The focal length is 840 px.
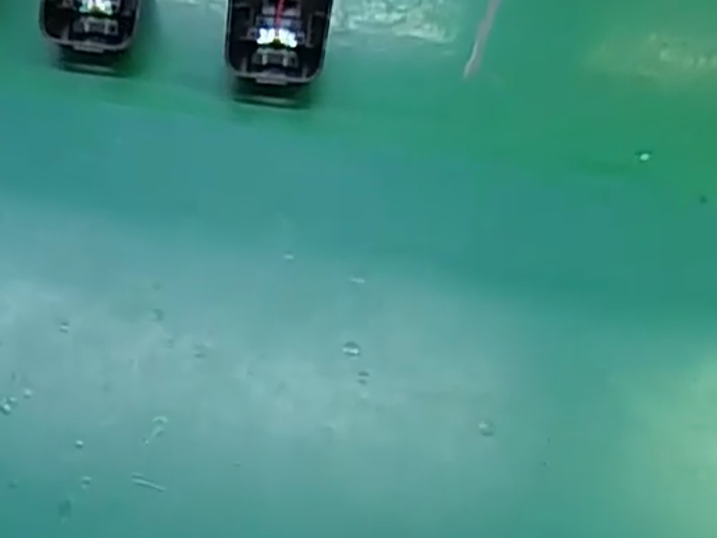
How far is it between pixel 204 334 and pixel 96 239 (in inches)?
2.38

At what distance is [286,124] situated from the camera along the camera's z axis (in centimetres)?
37.2

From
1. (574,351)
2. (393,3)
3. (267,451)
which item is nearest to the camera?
(267,451)

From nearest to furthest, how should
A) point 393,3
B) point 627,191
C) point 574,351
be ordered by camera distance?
point 574,351
point 627,191
point 393,3

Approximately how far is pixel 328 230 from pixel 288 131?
0.054 metres

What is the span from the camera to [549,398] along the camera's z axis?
32.3 centimetres

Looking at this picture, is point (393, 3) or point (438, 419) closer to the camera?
point (438, 419)

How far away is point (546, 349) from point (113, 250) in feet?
0.570

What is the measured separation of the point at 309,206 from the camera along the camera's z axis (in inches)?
13.74

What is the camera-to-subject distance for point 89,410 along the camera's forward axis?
29.6 centimetres

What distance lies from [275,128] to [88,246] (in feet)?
0.320

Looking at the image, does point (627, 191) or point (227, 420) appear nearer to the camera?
point (227, 420)

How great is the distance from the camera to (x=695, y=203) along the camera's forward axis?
0.371m

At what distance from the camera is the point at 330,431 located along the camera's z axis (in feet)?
0.998

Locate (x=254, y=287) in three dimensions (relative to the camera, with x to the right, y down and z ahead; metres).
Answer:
(-0.041, 0.007, 0.326)

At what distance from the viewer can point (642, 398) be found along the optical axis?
1.076 ft

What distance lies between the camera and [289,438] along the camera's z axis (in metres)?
0.300

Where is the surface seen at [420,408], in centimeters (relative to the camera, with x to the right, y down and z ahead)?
(2.3, 5.2, 31.4)

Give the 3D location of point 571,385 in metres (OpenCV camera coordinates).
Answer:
(0.080, 0.045, 0.327)

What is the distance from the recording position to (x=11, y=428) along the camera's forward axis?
0.290 m

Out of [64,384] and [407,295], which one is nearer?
[64,384]

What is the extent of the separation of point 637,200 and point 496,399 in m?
0.110

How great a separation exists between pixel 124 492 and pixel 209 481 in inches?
1.19
